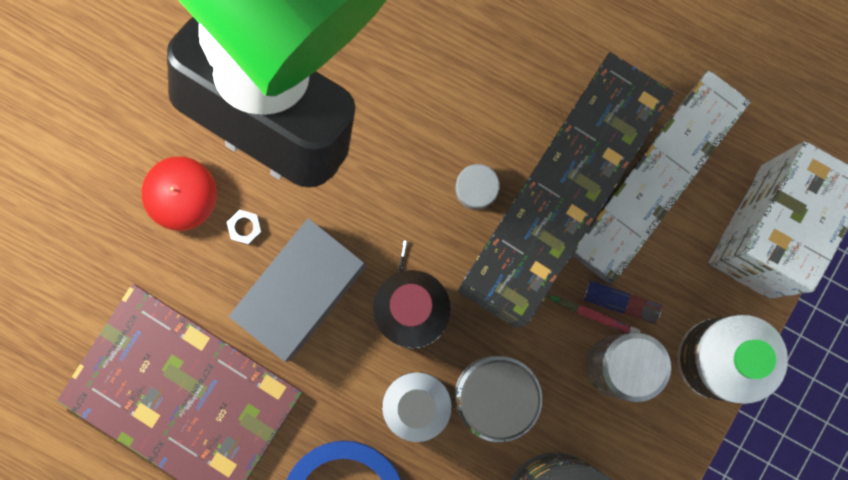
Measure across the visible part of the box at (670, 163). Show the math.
True span: about 19.5 cm
Edge pixels: (590, 269), (729, 85)
Span in the image = sqrt((729 - 590)^2 + (269 - 85)^2) = 231 px
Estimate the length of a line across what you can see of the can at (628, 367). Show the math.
True span: about 5.1 cm
Edge pixels: (628, 334), (628, 400)
Span in the image = 400 - 334 = 66 px
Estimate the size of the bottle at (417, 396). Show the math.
True span: about 5.4 cm
Edge pixels: (417, 372), (417, 441)
Span in the image = 441 - 372 = 69 px
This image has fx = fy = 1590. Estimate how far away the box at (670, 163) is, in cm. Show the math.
Distance = focal length * true span / span in the image = 1590 * 19.5 / 231 = 134.2 cm
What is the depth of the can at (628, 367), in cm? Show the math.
Distance = focal length * true span / span in the image = 1590 * 5.1 / 66 = 122.9 cm
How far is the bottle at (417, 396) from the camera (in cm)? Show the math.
Distance = focal length * true span / span in the image = 1590 * 5.4 / 69 = 124.4 cm
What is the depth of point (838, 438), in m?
2.267
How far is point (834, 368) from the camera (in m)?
2.274
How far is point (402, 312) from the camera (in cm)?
113.4
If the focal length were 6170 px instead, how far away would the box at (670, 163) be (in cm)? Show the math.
Distance = focal length * true span / span in the image = 6170 * 19.5 / 231 = 520.8 cm
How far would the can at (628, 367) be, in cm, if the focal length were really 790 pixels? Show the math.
Distance = focal length * true span / span in the image = 790 * 5.1 / 66 = 61.0 cm
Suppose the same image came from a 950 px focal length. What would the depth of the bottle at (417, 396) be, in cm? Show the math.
Distance = focal length * true span / span in the image = 950 * 5.4 / 69 = 74.3 cm
